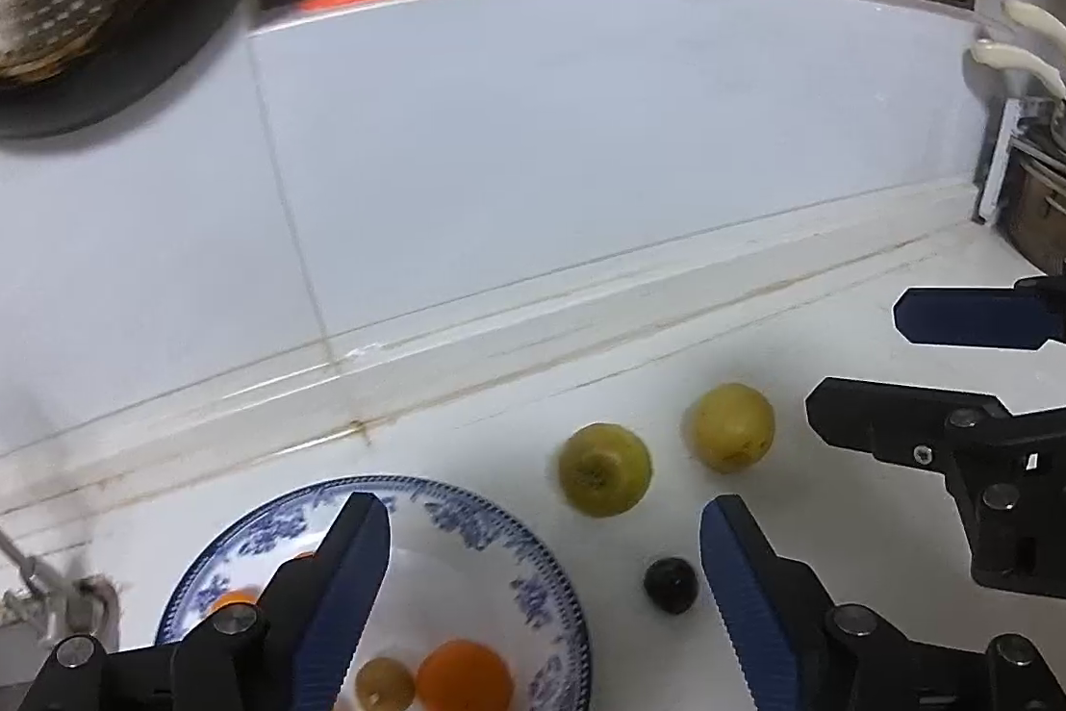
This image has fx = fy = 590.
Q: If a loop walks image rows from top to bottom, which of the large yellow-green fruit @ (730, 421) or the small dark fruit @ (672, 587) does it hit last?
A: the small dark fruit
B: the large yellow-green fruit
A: A
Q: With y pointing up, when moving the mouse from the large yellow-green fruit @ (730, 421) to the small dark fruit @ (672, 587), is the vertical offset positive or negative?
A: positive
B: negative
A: B
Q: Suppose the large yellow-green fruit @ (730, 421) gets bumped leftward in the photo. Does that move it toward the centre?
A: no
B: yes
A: B
